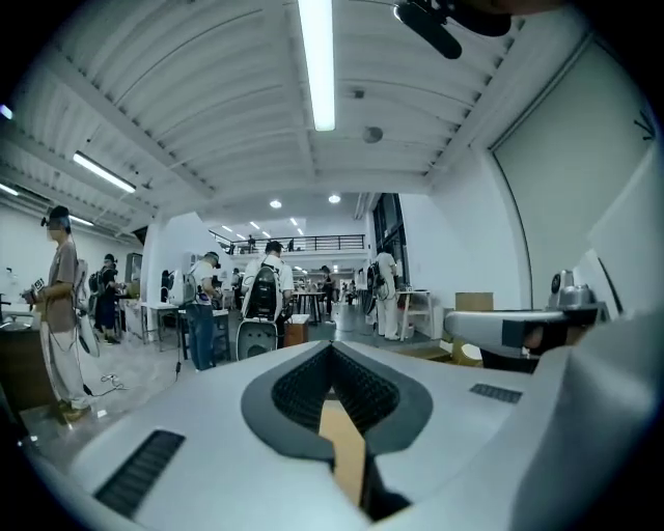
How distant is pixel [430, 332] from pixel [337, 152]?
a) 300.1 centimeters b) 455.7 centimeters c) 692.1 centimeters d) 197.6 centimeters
a
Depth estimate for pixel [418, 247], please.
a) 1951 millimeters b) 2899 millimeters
b
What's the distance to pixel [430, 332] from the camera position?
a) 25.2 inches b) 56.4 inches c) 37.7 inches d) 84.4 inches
d
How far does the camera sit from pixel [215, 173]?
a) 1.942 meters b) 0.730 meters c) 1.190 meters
a
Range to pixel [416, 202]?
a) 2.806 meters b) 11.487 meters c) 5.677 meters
a
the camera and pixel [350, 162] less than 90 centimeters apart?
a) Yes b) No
b
